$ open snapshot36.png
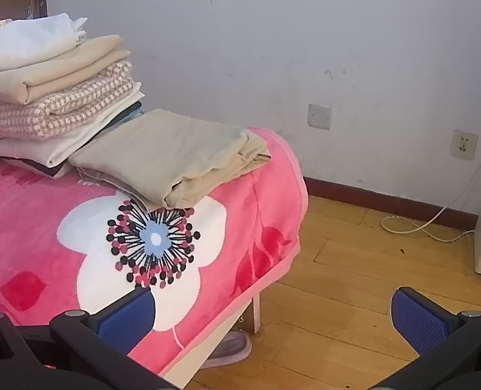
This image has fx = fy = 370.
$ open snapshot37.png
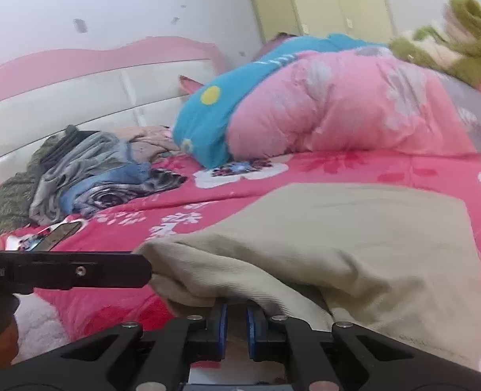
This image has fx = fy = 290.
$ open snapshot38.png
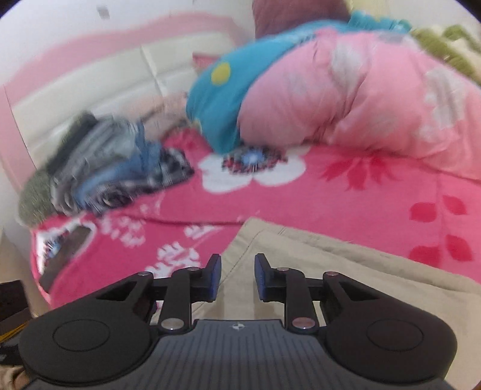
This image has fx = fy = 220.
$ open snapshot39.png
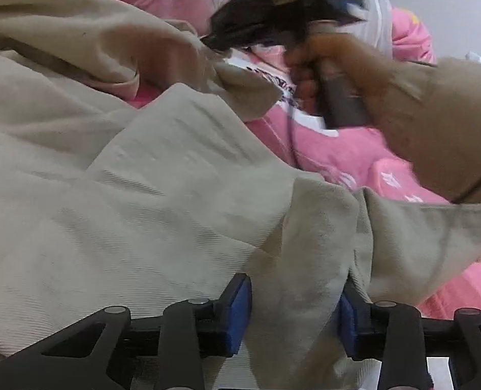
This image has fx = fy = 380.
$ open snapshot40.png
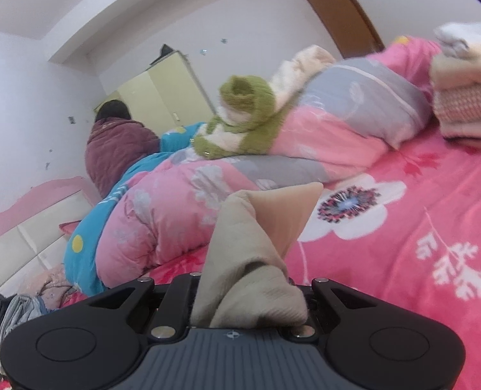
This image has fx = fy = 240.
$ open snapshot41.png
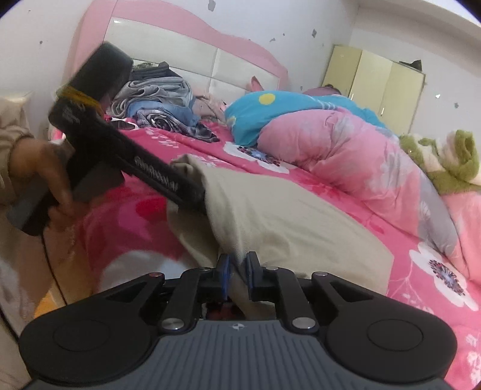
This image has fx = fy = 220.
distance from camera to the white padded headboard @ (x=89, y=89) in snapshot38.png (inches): 26.4
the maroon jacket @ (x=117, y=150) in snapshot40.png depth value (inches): 38.8
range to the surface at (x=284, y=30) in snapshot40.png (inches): 86.4
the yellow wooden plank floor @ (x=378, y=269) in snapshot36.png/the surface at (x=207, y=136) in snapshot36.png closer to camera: surface at (x=207, y=136) in snapshot36.png
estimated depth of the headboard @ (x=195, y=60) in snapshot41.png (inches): 39.2
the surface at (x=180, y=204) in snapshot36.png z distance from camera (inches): 17.3
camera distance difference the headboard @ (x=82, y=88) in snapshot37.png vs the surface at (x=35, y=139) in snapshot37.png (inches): 6.3
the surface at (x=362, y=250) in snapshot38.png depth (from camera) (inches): 7.1
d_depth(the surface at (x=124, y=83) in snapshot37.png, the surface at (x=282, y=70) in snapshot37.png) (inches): 18.8
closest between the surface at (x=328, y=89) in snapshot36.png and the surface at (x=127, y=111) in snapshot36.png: surface at (x=127, y=111) in snapshot36.png
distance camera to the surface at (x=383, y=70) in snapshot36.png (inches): 43.2
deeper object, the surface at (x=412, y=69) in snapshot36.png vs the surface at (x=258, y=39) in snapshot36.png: surface at (x=258, y=39) in snapshot36.png
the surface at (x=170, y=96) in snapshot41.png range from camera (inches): 23.7
